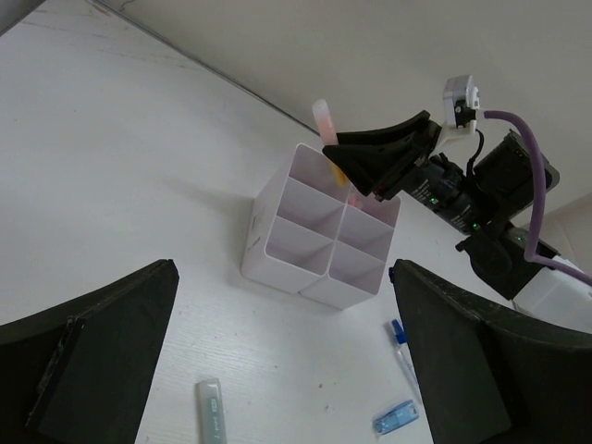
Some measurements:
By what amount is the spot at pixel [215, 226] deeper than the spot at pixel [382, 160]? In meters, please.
0.097

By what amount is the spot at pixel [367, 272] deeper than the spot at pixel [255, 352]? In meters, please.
0.096

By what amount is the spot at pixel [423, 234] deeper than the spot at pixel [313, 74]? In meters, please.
0.123

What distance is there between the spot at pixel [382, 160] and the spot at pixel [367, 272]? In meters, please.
0.199

